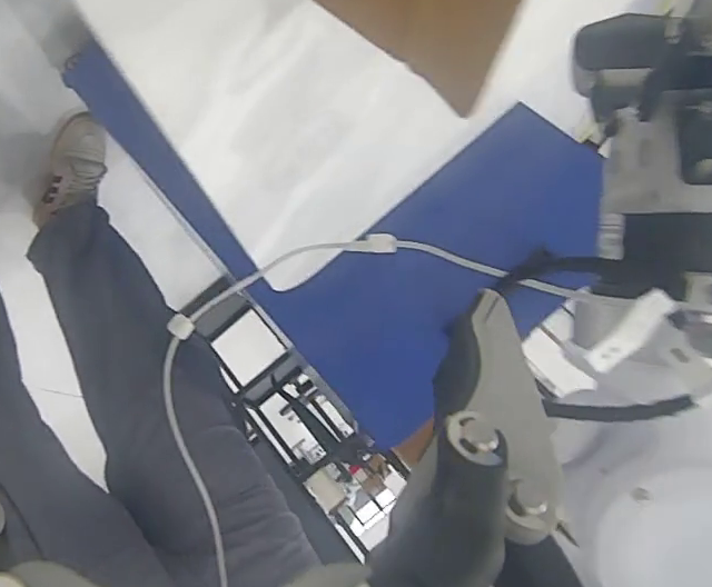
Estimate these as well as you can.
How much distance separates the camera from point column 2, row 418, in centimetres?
61.1 centimetres or so.
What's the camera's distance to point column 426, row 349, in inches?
The camera is 24.5 inches from point column 426, row 349.
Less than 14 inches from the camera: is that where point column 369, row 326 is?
No.
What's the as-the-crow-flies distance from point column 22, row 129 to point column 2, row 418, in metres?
They're about 0.525 metres apart.
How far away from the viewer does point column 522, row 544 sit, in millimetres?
Roughly 95 millimetres from the viewpoint.
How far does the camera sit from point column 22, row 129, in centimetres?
About 82.2 centimetres.
